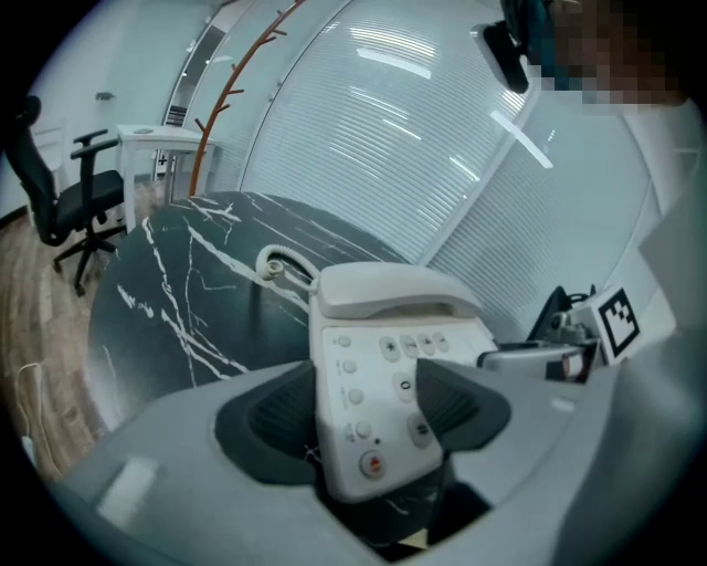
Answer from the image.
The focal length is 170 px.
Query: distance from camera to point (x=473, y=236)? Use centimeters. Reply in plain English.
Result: Close to 66.8 cm.
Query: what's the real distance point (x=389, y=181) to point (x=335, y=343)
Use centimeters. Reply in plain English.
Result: I'd say 75.6 cm.
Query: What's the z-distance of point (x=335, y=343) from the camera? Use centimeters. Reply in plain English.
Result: Maybe 10.1 cm.
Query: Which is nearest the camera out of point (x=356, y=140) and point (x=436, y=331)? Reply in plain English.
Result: Point (x=436, y=331) is nearer the lens.
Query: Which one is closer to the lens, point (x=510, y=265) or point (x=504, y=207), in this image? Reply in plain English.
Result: I'd say point (x=504, y=207).
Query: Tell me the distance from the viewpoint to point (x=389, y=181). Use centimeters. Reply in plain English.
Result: Its depth is about 66.5 cm.
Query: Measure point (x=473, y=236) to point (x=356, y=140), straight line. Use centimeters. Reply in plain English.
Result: It's about 68.7 cm.
